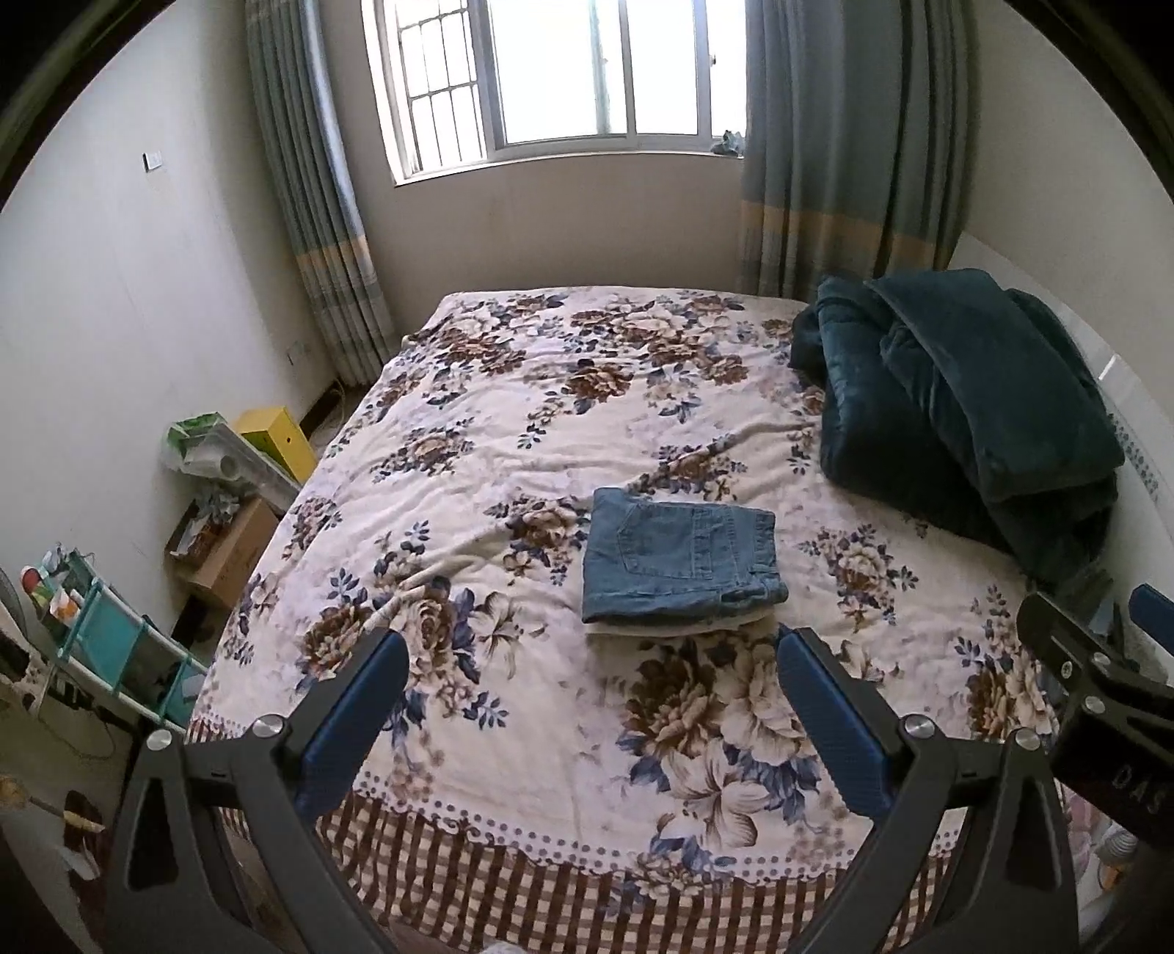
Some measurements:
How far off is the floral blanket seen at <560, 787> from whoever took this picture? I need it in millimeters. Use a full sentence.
The distance from the camera to the floral blanket seen at <560, 787> is 495 millimeters.
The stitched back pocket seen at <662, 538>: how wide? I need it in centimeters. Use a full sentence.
The width across the stitched back pocket seen at <662, 538> works out to 14 centimeters.
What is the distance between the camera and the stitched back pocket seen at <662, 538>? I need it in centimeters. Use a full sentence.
The stitched back pocket seen at <662, 538> has a depth from the camera of 67 centimeters.
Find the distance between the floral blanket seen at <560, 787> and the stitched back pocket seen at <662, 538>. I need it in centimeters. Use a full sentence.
The segment joining the floral blanket seen at <560, 787> and the stitched back pocket seen at <662, 538> has a length of 39 centimeters.
